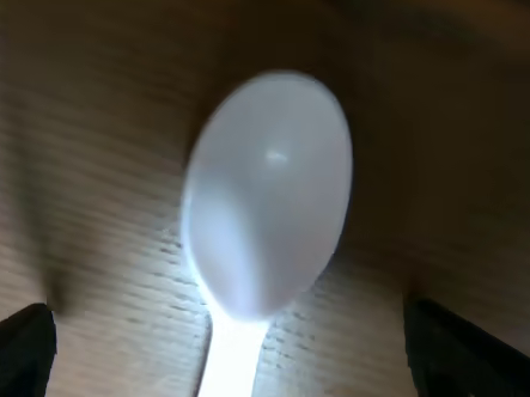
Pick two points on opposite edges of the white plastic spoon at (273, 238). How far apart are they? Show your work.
Physical size: about 3.5 cm
Endpoints: (180, 223), (335, 249)
Apparent size = sqrt((335 - 180)^2 + (249 - 223)^2) = 157 px
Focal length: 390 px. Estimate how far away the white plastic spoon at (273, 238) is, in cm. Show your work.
Depth = focal length * physical size / apparent size = 390 * 3.5 / 157 = 8.7 cm
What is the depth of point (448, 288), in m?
0.094
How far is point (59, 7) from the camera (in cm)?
7.3
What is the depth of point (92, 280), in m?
0.099
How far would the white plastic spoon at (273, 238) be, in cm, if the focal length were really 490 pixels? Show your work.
Depth = focal length * physical size / apparent size = 490 * 3.5 / 157 = 10.9 cm
